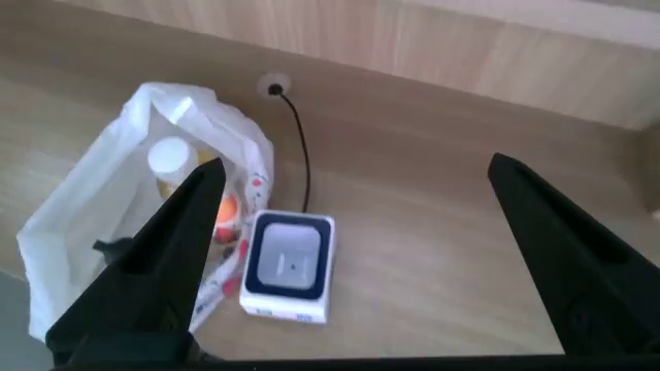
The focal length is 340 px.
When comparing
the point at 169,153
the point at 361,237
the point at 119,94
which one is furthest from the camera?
the point at 119,94

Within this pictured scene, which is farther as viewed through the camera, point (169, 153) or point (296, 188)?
point (296, 188)

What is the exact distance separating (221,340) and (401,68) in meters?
0.498

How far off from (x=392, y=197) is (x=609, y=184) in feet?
1.072

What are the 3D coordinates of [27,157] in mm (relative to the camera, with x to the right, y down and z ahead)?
(-449, -40, 497)

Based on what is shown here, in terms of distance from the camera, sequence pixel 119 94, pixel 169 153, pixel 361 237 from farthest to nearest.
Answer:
pixel 119 94 > pixel 361 237 > pixel 169 153

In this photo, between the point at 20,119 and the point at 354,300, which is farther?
the point at 20,119

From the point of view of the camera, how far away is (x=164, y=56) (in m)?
0.618

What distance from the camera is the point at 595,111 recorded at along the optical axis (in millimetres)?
536

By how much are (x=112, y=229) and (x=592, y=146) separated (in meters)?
0.712

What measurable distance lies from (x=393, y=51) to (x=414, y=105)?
0.097 metres

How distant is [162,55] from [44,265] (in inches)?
16.66

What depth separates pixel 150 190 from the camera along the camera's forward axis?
45.5 cm

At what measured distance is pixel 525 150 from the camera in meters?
0.523

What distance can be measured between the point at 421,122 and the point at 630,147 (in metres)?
0.329

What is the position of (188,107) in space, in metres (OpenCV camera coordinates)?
(-0.165, -0.090, 0.394)

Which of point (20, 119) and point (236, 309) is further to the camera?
point (20, 119)

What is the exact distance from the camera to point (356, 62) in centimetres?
60.5

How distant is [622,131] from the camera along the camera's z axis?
1.777 feet

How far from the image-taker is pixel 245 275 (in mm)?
344

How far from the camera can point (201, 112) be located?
0.400 meters

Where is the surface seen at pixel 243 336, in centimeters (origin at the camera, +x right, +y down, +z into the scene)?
(-9.9, 17.7, 39.0)

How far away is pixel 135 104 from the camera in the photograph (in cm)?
43.8
